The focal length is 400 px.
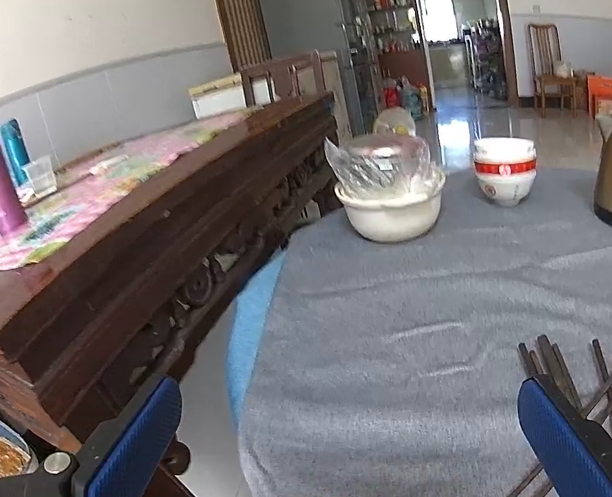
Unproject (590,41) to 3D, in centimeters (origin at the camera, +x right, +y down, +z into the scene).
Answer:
(319.0, -246.8, 325.0)

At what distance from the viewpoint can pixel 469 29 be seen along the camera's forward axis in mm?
3996

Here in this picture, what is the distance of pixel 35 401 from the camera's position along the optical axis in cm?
28.4

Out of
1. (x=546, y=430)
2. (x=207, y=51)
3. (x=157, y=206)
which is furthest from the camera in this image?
(x=207, y=51)

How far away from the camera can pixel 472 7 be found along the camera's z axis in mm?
3827

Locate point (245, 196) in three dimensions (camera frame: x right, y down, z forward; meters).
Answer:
(-0.098, -0.084, 0.637)

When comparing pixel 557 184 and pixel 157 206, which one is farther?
pixel 557 184

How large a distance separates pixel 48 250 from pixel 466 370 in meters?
0.468

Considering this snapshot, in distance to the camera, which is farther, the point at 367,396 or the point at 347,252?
the point at 347,252

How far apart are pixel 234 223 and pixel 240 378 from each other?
25.4cm

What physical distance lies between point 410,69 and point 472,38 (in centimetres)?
95.9

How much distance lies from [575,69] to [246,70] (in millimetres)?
4015

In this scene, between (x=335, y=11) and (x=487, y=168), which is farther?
(x=335, y=11)

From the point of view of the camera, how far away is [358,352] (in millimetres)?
430

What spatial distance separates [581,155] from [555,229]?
2.512 metres

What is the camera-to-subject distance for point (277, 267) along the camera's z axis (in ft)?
2.082

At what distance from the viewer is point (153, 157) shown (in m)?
0.687

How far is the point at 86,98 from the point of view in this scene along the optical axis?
1.374m

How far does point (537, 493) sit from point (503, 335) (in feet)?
0.640

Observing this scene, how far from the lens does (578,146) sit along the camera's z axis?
2.547 metres

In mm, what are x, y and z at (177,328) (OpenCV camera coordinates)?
(-168, 101, 490)

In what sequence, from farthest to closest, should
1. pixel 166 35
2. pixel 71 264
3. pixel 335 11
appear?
pixel 335 11 → pixel 166 35 → pixel 71 264

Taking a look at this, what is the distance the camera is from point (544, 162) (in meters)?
2.372
